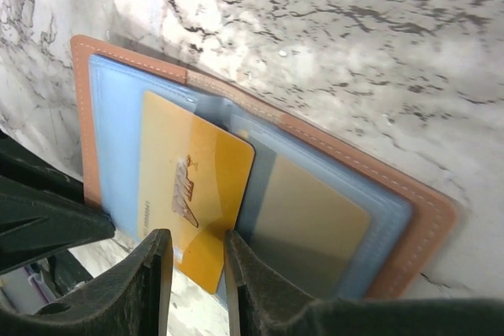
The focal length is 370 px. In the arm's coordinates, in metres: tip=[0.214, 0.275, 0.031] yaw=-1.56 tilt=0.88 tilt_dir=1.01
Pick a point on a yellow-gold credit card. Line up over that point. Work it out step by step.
Yellow-gold credit card: at (188, 181)
Where the gripper would land: (215, 228)
Gap right in the picture ≈ -0.014 m
Gap up in the picture ≈ 0.018 m
Picture right, in the arm's axes = (cos(yaw), sin(yaw)) = (cos(-1.56), sin(-1.56)) = (0.011, -1.000)
Picture up, in the arm's axes = (-sin(yaw), cos(yaw)) = (1.000, 0.011)
Move = gap right · picture right + gap up · picture up = -0.014 · (0.011, -1.000) + 0.018 · (1.000, 0.011) = (0.018, 0.014) m
New position = tip + move = (0.214, 0.275) + (0.018, 0.014) = (0.232, 0.289) m
Distance to move = √(0.018² + 0.014²) = 0.023 m
Lined up to begin with (within 0.02 m)? 0.023 ≥ 0.02, so no
